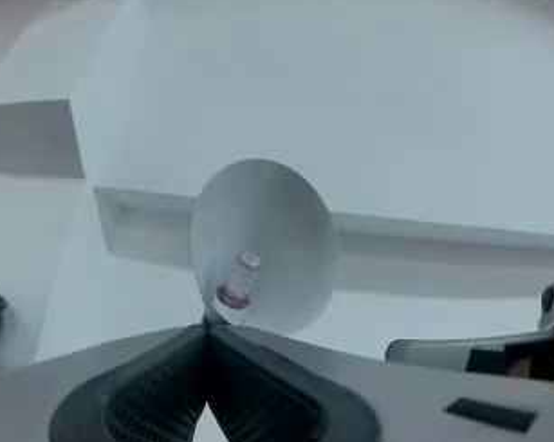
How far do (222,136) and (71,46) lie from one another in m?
0.490

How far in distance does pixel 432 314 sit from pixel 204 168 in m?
0.696

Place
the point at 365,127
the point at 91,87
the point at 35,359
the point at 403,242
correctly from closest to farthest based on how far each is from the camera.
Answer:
the point at 35,359 → the point at 91,87 → the point at 365,127 → the point at 403,242

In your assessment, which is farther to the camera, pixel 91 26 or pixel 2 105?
pixel 91 26

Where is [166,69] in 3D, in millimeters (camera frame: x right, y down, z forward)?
(-312, -456, 690)

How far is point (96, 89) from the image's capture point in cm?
51.9

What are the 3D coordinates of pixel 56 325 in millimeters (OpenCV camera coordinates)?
(-479, 257, 473)

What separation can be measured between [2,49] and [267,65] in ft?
4.839

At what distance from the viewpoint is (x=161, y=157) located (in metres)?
0.602

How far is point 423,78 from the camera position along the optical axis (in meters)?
0.740

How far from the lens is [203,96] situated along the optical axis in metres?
0.664

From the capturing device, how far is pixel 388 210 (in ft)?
1.985

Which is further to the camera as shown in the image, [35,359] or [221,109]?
[221,109]

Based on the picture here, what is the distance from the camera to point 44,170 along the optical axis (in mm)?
531

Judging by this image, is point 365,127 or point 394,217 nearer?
point 394,217

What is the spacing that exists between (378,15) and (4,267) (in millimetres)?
1395

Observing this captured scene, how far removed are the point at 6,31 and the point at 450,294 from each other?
2.396m

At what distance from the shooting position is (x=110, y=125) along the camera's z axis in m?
0.603

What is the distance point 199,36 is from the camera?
740 millimetres

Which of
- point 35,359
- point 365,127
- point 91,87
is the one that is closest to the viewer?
point 35,359

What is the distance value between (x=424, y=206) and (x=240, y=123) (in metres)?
0.472

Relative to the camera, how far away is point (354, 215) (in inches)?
23.85

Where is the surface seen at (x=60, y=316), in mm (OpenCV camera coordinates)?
(-476, 237, 484)
